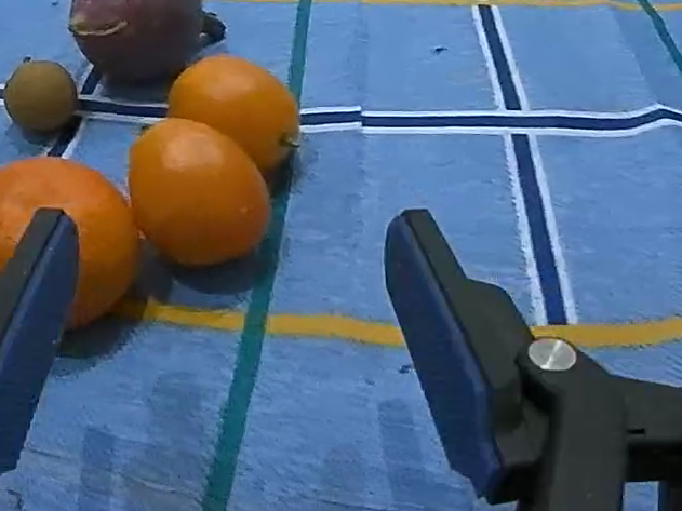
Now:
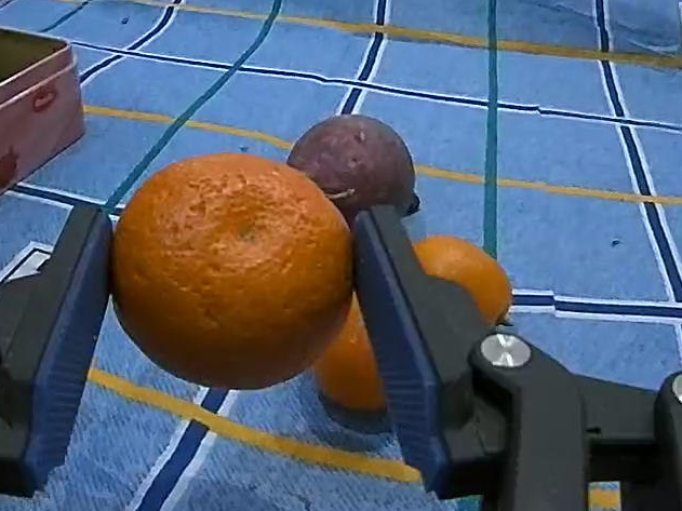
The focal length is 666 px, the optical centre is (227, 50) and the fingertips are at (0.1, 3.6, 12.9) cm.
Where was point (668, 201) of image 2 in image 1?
[507, 3]
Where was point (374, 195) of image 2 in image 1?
[148, 24]
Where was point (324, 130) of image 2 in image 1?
out of view
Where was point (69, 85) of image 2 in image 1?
out of view
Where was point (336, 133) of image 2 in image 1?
out of view
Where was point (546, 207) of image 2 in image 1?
[362, 20]
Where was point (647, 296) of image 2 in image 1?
[472, 105]
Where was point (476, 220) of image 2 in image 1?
[284, 42]
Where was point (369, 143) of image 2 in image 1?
out of view
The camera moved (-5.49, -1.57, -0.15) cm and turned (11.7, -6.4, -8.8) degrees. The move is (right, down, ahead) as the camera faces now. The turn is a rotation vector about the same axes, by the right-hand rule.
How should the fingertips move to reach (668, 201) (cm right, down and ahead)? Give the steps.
Same point in image 1: (507, 3)
Lens distortion: too large to triangulate
Depth by eye ≈ 24.5 cm
Right of the camera ≈ 19.8 cm
Down from the camera ≈ 6.8 cm
Offset = (right, down, depth) − fingertips = (19.8, 6.8, 24.5) − (0.1, 3.6, 12.9) = (19.7, 3.2, 11.6) cm
Between the fingers? no
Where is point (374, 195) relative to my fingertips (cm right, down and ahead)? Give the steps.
Same point in image 1: (148, 24)
Lens distortion: small
With the camera's turn undone = (148, 24) rotated by (-11.7, 6.4, 8.8) degrees = (217, 154)
Parallax in x = 217 − 374 = -157 px
Pixels from centre = 217 − 227 = -10 px
Depth = (focal length × move right − pixels from centre × move ahead) ÷ parallax = (666 × (-5.49) − (-10) × (-0.15)) ÷ (-157) = (-3656.34 − 1.5) ÷ (-157) = -3657.84 ÷ (-157) = 23.3 cm
Right of the camera ≈ 5.3 cm
Down from the camera ≈ 5.2 cm
Offset = (right, down, depth) − fingertips = (5.3, 5.2, 23.3) − (0.1, 3.6, 12.9) = (5.2, 1.6, 10.4) cm
Between the fingers? no
